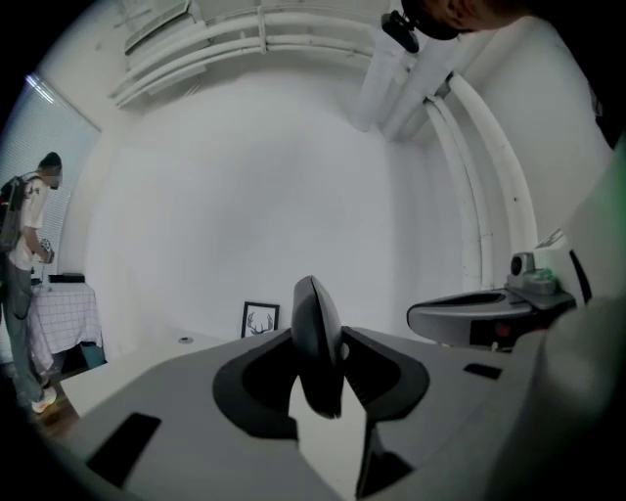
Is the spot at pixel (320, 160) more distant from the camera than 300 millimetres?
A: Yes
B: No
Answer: A
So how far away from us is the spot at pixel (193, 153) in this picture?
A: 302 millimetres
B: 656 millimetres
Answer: B
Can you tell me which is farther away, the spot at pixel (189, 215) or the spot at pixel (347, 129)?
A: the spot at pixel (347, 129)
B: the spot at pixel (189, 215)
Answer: A
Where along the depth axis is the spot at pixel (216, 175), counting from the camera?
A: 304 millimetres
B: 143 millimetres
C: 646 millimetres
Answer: C
